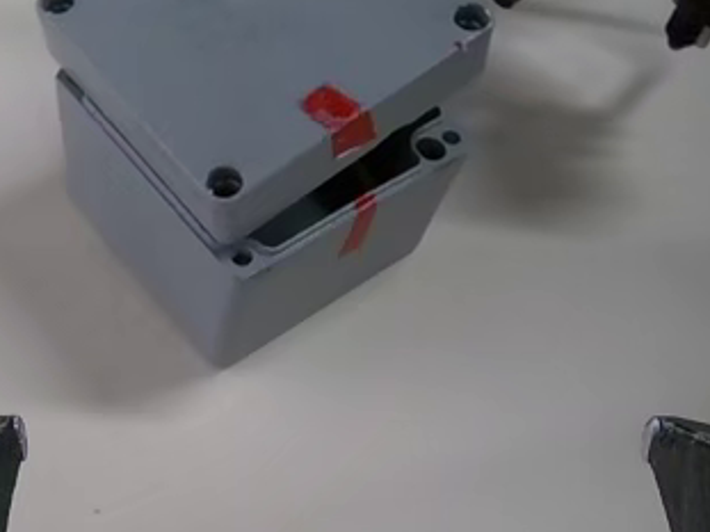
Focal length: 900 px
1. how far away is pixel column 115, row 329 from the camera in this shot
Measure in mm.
220 millimetres
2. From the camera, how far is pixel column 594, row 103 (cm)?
30.9 centimetres
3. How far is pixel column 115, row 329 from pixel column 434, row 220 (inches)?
3.8 inches
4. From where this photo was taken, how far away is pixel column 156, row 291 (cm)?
22.4 centimetres
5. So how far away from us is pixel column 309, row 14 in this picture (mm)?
203 millimetres
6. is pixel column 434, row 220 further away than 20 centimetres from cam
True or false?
true
